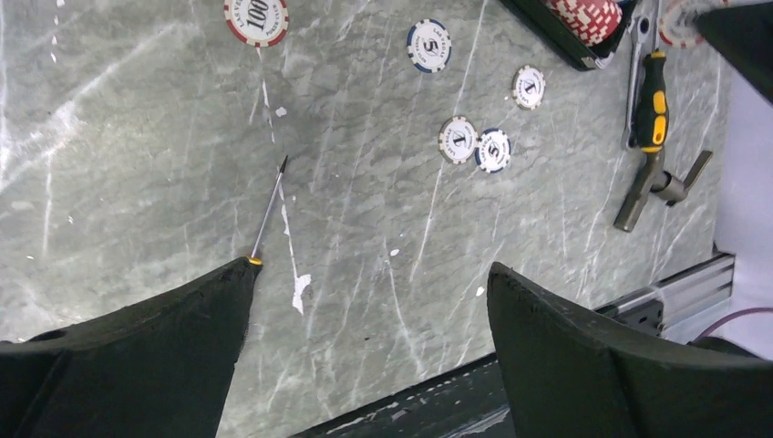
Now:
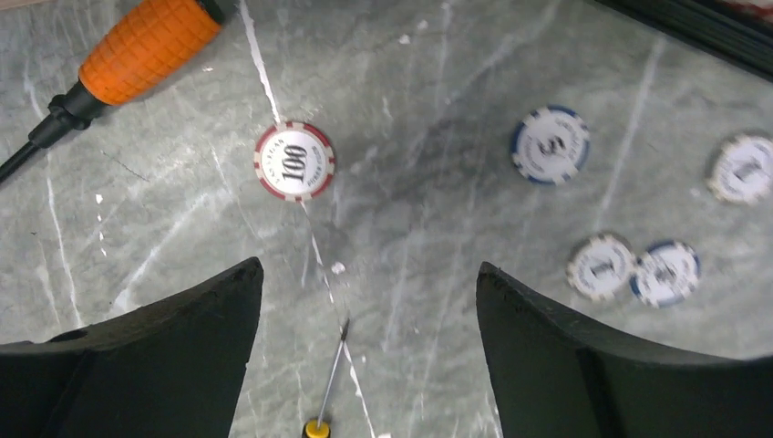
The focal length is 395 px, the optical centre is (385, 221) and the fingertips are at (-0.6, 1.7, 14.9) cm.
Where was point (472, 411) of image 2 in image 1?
[374, 253]
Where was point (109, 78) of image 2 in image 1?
out of view
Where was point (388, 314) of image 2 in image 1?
[317, 158]
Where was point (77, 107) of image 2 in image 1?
out of view
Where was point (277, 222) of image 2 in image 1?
[236, 62]
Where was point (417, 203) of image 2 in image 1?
[344, 69]
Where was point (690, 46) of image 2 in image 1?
[501, 5]
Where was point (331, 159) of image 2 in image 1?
[286, 18]
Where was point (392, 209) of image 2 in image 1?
[326, 70]
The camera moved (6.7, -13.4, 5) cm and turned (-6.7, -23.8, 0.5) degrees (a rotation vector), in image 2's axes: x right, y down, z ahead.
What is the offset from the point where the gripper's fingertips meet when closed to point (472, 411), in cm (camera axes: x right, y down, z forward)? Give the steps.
Match in image 1: (374, 253)
Lens distortion: small
With the camera's turn undone = (374, 253) rotated by (6.7, 23.8, -0.5) degrees = (546, 206)
Disparity in y = 206 - 411 = -205 px
Pixels from centre = 206 - 221 = -15 px
Depth = (focal length × move down - pixels from centre × move ahead) / disparity = (395 × (-13.4) - (-15) × 5) / (-205) = (-5293 - (-75)) / (-205) = -5218 / (-205) = 25.5 cm
Right of the camera = (x - centre x) × depth / focal length = (472 - 385) × 25.5 / 395 = 5.6 cm
Down from the camera = (y - centre y) × depth / focal length = (411 - 221) × 25.5 / 395 = 12.3 cm
Offset = (right, down, depth) - fingertips = (5.6, 12.3, 25.5) - (-0.6, 1.7, 14.9) = (6.2, 10.6, 10.6) cm
Would the fingertips close on that exact spot? no
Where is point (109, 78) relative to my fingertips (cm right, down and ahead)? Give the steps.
Match in image 1: out of view, so can't triangulate
Estimated depth ≈ 16.4 cm
Right of the camera ≈ -11.6 cm
Down from the camera ≈ -6.0 cm
Offset = (right, down, depth) - fingertips = (-11.6, -6.0, 16.4) - (-0.6, 1.7, 14.9) = (-11.0, -7.7, 1.5) cm
Would the fingertips close on that exact spot? no
